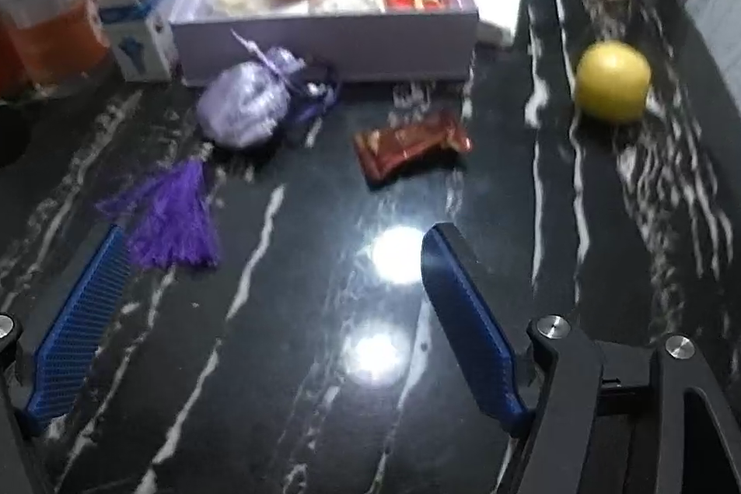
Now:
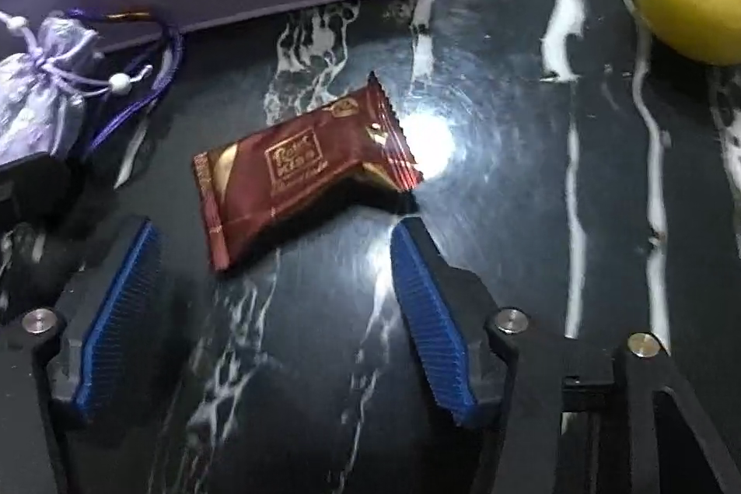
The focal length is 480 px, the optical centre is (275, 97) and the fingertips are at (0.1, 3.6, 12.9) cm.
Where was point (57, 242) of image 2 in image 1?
[261, 174]
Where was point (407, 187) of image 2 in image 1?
[463, 153]
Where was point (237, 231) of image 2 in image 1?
[385, 163]
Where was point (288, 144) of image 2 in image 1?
[408, 131]
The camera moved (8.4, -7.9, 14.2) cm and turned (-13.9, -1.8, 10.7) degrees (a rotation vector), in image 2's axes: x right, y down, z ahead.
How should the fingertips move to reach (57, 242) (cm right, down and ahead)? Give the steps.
Match in image 1: (261, 174)
Lens distortion: too large to triangulate
Depth ≈ 15.7 cm
Right of the camera ≈ -8.0 cm
Down from the camera ≈ 5.3 cm
Offset = (right, down, depth) - fingertips = (-8.0, 5.3, 15.7) - (0.1, 3.6, 12.9) = (-8.1, 1.7, 2.8) cm
Is that point where the fingertips would close? no
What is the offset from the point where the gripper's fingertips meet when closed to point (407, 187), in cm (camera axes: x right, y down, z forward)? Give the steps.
Match in image 1: (463, 153)
Lens distortion: small
Corrected for the turn = (463, 153) rotated by (13.9, 1.8, -10.7) degrees = (479, -2)
Shift in y = -2 - 187 = -189 px
Pixels from centre = -2 - 97 = -99 px
Depth = (focal length * move down - pixels from centre * move ahead) / shift = (480 * (-7.9) - (-99) * 14.2) / (-189) = (-3792 - (-1405.8)) / (-189) = -2386.2 / (-189) = 12.6 cm
Right of the camera ≈ 3.6 cm
Down from the camera ≈ 2.5 cm
Offset = (right, down, depth) - fingertips = (3.6, 2.5, 12.6) - (0.1, 3.6, 12.9) = (3.5, -1.1, -0.3) cm
Is that point where the fingertips would close? maybe
